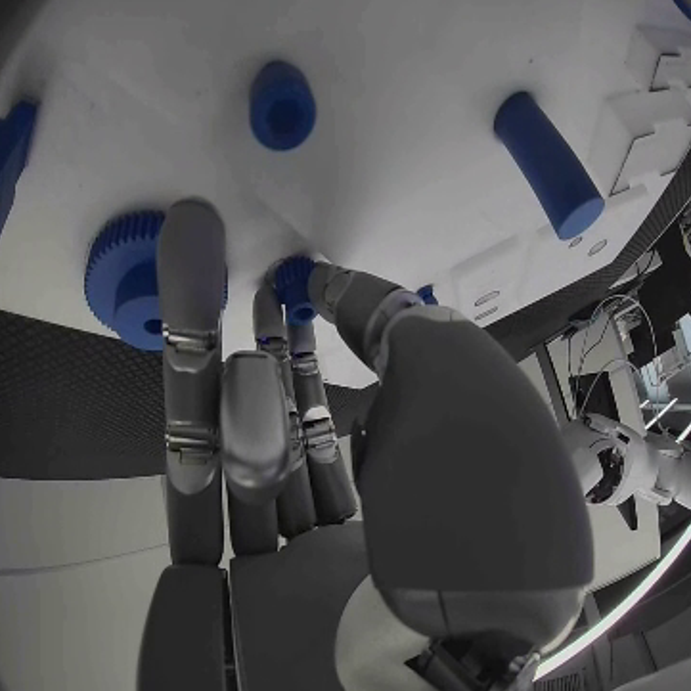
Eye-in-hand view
distance camera to the spot at pixel (512, 133) ... 61 mm
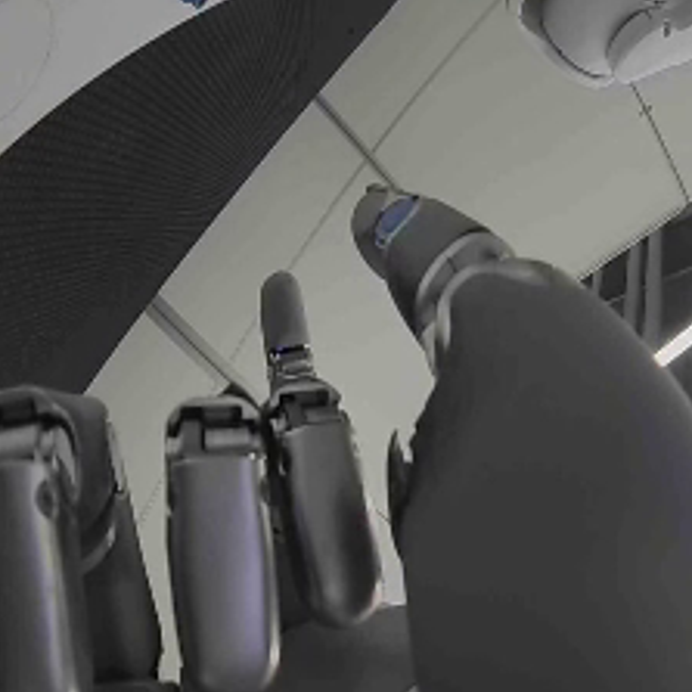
distance camera to the spot at pixel (128, 169) ... 393 mm
